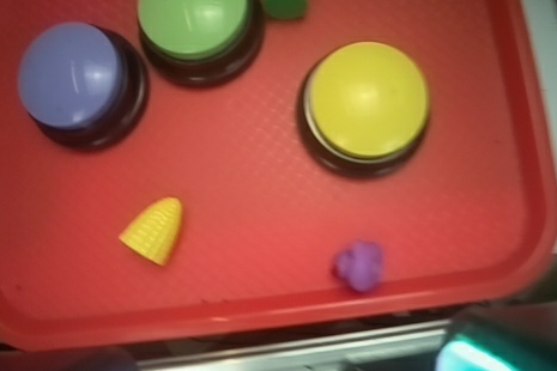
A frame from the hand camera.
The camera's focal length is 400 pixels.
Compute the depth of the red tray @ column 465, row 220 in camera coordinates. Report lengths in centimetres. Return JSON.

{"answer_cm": 26.0}

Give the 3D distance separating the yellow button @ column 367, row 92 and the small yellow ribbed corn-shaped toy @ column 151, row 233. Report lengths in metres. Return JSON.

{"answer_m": 0.154}

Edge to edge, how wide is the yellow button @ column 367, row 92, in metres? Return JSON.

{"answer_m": 0.072}

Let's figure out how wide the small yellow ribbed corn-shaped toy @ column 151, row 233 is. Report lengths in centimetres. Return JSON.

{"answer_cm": 2.7}

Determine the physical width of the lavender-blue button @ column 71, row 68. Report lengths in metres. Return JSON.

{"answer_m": 0.069}

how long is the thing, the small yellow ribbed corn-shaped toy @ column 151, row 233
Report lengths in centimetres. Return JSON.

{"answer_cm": 4.0}

